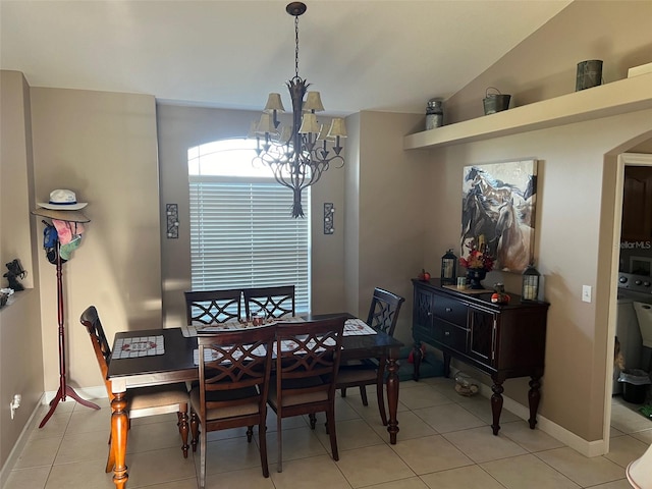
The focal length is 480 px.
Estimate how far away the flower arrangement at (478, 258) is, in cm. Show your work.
Endpoints: (460, 258), (493, 261)
Actual span ≈ 28.1 cm
Span in pixels = √((493 − 460)² + (261 − 258)²) = 33 px
Depth = focal length × actual span ÷ span in pixels = 480 × 28.1 ÷ 33 = 408.7 cm
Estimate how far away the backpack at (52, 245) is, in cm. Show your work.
Endpoints: (50, 223), (52, 264)
Actual span ≈ 32.4 cm
Span in pixels = √((52 − 50)² + (264 − 223)²) = 41 px
Depth = focal length × actual span ÷ span in pixels = 480 × 32.4 ÷ 41 = 379.3 cm
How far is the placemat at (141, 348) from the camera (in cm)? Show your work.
Endpoints: (112, 349), (164, 345)
Actual span ≈ 35.4 cm
Span in pixels = √((164 − 112)² + (349 − 345)²) = 52 px
Depth = focal length × actual span ÷ span in pixels = 480 × 35.4 ÷ 52 = 326.8 cm
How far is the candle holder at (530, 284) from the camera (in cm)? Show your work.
Endpoints: (532, 263), (529, 300)
Actual span ≈ 28.2 cm
Span in pixels = √((532 − 529)² + (300 − 263)²) = 37 px
Depth = focal length × actual span ÷ span in pixels = 480 × 28.2 ÷ 37 = 365.8 cm
